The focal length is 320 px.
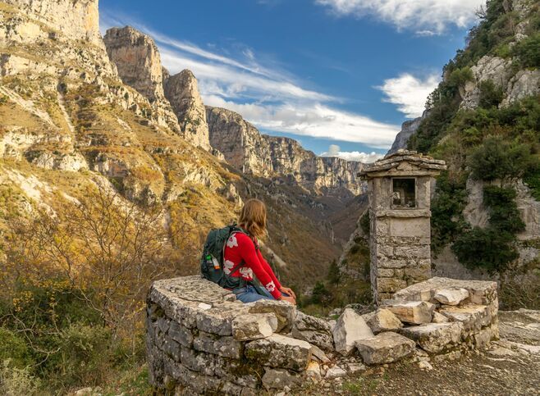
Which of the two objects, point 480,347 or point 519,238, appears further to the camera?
point 519,238

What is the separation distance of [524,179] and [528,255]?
2661mm

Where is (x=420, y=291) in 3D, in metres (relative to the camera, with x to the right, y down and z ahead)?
(2.17, 1.35, 4.59)

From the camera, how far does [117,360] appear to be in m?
6.52

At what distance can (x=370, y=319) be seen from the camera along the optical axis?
3.76m

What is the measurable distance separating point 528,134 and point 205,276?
14.3 m

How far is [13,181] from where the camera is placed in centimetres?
3716

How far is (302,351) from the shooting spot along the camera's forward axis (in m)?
2.96

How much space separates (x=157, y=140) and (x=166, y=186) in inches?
696

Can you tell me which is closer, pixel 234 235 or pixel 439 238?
pixel 234 235

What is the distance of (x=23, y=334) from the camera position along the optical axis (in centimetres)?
695

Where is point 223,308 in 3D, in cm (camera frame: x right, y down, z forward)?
(-49, 116, 333)

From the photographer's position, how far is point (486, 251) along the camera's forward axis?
1037cm

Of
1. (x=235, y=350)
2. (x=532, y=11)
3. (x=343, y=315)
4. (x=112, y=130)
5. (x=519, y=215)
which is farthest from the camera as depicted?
(x=112, y=130)

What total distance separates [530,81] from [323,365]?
20307 millimetres

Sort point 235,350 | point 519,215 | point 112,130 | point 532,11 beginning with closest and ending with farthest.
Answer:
point 235,350
point 519,215
point 532,11
point 112,130

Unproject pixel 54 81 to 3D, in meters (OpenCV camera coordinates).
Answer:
(-46.66, -25.24, 69.00)

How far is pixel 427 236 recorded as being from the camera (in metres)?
7.52

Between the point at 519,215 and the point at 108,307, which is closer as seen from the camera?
the point at 108,307

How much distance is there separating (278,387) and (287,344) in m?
0.38

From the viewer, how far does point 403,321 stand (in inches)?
150

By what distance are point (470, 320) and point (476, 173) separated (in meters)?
9.53

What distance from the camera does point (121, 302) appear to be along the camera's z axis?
9727 mm
